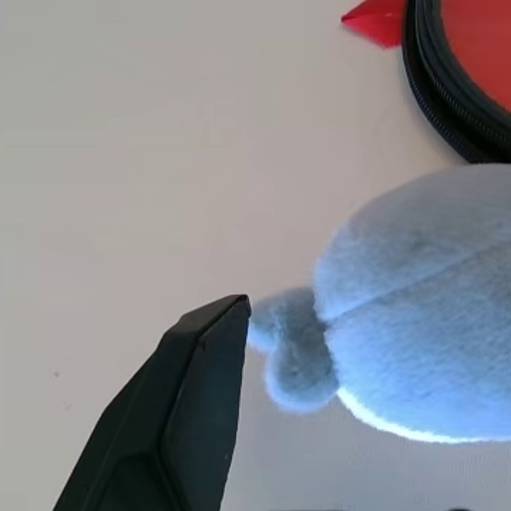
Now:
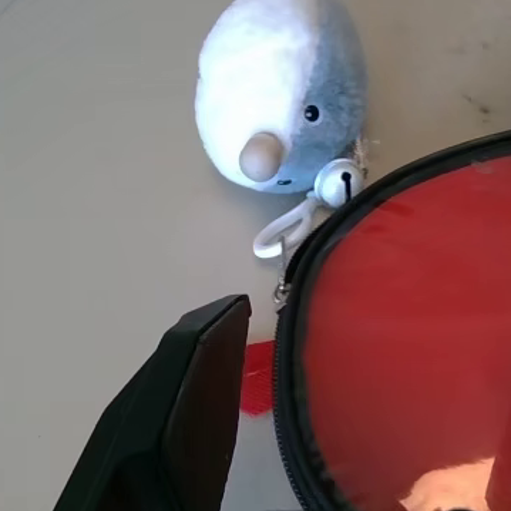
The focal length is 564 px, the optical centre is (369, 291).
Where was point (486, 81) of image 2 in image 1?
out of view
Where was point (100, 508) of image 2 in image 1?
on the gripper
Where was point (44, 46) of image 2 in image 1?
out of view
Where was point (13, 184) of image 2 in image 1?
out of view
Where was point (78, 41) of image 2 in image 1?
out of view
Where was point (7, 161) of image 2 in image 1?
out of view
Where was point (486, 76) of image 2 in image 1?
out of view
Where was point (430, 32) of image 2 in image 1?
out of view
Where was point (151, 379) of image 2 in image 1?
on the gripper
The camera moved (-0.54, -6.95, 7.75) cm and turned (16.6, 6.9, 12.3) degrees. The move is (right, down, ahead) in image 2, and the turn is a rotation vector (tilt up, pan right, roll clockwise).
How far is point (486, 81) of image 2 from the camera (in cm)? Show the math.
Match in image 1: out of view, so can't triangulate
Depth by eye ≈ 27.0 cm
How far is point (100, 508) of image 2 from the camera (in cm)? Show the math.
Match in image 1: it moves with the camera, so can't triangulate
Depth by eye ≈ 6.9 cm
